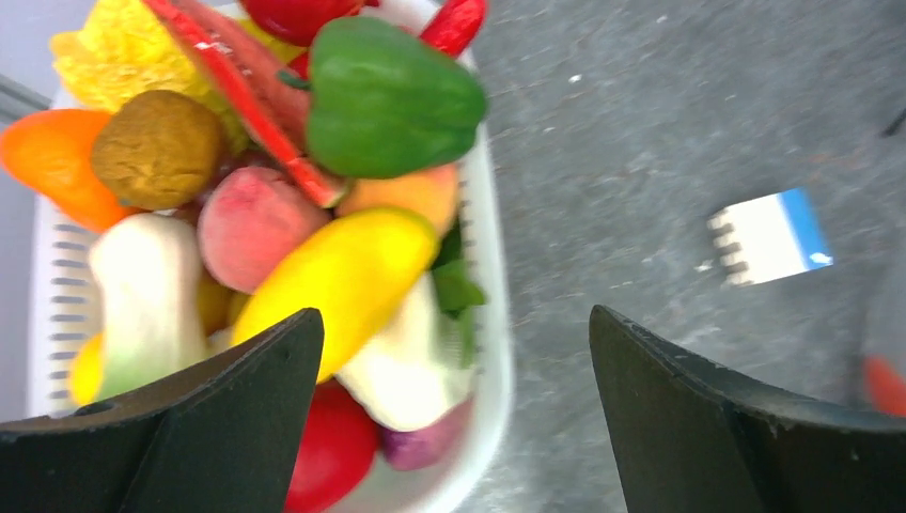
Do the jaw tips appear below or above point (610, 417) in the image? above
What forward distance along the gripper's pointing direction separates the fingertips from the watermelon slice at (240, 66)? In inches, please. 5.9 in
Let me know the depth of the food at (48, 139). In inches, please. 9.7 in
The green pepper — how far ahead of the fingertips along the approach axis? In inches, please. 3.9 in
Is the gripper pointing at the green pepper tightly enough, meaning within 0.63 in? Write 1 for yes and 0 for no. 0
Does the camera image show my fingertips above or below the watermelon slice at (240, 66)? below
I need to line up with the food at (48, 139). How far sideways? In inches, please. left by 8.6 in
